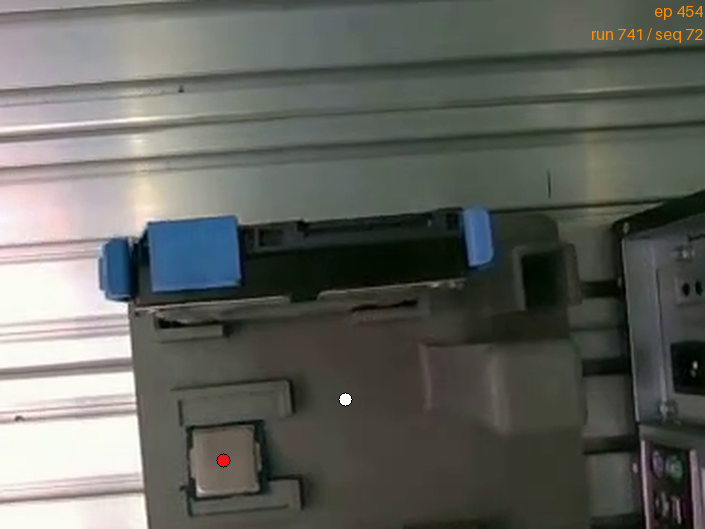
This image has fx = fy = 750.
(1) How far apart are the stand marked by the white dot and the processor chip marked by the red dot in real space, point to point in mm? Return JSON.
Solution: {"estimate_mm": 67}
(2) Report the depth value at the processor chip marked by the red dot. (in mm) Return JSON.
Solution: {"estimate_mm": 358}
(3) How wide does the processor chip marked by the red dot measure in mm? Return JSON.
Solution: {"estimate_mm": 34}
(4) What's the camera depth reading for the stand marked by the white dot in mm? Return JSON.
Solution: {"estimate_mm": 370}
